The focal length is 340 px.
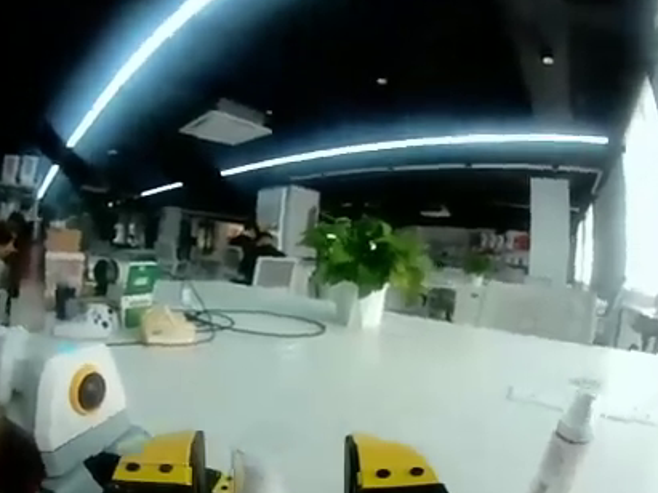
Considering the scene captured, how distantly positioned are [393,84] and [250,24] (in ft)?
4.709

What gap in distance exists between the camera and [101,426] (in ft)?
0.464

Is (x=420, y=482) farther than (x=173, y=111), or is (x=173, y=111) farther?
(x=173, y=111)

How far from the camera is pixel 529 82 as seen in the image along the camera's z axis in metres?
2.479

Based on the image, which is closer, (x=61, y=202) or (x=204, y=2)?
(x=204, y=2)

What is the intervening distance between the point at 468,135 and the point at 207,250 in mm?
4201

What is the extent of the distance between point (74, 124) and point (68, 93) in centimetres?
74.3

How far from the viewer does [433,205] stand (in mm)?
5281

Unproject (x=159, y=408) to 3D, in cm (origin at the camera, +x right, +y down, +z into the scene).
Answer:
(-19.5, 18.9, 32.8)

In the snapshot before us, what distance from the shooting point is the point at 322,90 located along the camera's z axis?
3225mm

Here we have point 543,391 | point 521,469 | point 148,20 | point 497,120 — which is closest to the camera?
point 521,469

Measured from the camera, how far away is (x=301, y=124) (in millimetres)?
3917

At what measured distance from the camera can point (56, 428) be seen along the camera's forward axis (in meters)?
0.107

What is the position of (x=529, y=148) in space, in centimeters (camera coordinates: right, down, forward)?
(265.7, -133.1, 380.3)

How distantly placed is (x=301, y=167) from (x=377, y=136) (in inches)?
56.14

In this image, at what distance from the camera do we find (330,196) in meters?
5.672

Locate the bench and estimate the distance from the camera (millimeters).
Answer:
[401,384], 517 millimeters

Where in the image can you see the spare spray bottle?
(561, 452)

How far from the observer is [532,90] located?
8.468 ft

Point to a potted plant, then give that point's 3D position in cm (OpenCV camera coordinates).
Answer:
[365, 264], at (9.6, 4.7, 87.7)
